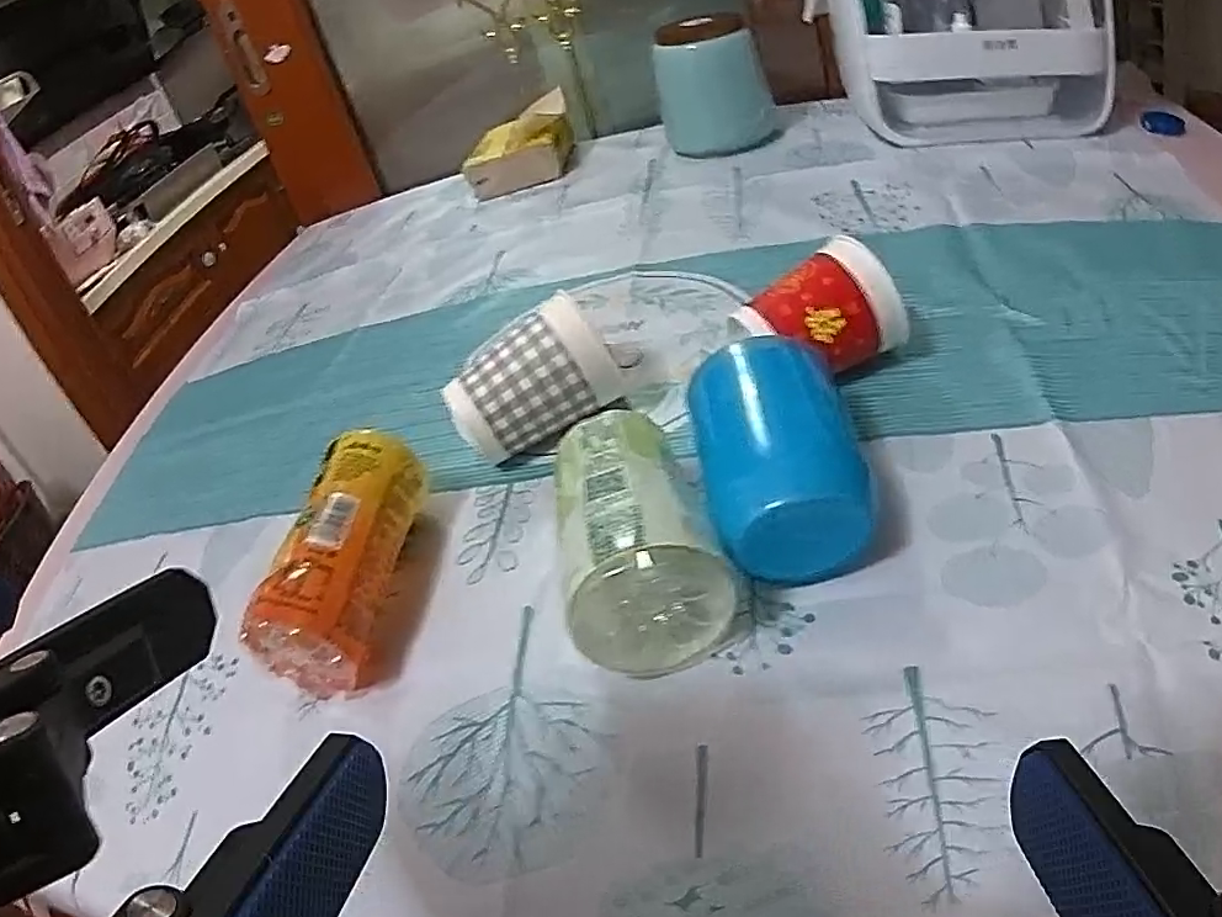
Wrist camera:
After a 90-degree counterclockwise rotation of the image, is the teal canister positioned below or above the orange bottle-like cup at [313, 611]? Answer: above
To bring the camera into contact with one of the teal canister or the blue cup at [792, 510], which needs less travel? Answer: the blue cup
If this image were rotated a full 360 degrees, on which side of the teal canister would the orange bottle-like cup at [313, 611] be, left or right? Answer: left
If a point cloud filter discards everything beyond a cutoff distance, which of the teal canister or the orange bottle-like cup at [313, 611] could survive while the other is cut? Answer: the orange bottle-like cup
